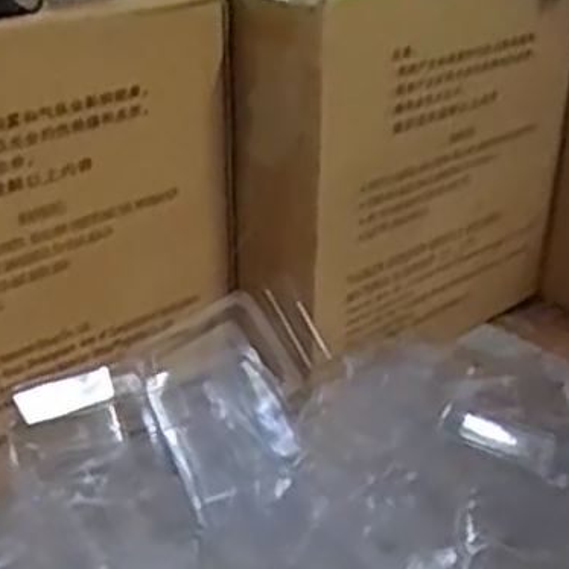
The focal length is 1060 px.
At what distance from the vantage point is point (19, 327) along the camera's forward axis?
58.9 cm

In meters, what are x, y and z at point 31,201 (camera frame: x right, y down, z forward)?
(-0.138, -0.045, 0.569)

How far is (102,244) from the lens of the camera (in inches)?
24.30

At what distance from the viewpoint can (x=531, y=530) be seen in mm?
579

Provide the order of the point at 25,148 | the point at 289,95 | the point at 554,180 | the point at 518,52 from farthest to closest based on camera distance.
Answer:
the point at 554,180 > the point at 518,52 > the point at 289,95 > the point at 25,148

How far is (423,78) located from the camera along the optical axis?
673 millimetres

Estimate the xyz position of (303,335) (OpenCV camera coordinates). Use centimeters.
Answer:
(1.2, 3.2, 67.4)

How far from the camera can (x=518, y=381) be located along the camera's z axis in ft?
2.14

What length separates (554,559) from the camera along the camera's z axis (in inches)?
22.35

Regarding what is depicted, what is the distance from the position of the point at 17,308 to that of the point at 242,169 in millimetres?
175

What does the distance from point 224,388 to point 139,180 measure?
0.438 feet

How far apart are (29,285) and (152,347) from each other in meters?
0.11

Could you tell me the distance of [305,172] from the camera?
64.1 cm

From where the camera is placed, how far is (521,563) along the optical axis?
1.838ft

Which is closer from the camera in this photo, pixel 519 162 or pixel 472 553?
pixel 472 553

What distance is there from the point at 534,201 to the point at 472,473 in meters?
0.31

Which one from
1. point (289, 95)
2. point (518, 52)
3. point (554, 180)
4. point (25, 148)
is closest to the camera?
point (25, 148)

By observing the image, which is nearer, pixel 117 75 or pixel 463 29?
pixel 117 75

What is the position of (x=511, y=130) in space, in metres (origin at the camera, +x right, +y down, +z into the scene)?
(0.163, -0.111, 0.776)

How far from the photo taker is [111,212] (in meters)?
0.61

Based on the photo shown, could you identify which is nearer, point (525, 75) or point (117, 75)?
point (117, 75)

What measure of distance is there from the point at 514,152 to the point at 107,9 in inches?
13.77

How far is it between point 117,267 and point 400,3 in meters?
0.23
